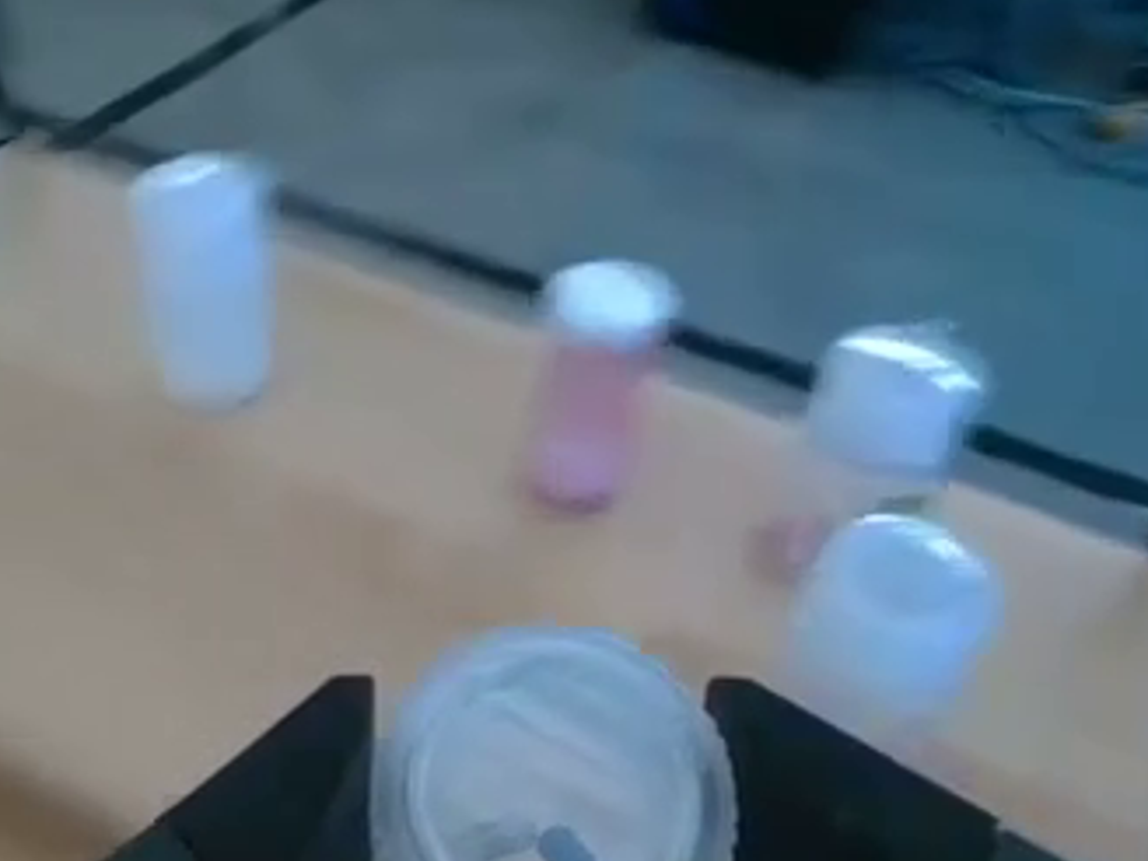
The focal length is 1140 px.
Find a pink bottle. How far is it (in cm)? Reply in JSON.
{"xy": [610, 299], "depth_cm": 26.8}
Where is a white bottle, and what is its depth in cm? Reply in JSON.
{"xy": [201, 194], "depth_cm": 29.1}
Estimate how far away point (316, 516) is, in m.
0.294
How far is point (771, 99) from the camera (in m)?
2.496
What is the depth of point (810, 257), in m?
2.066
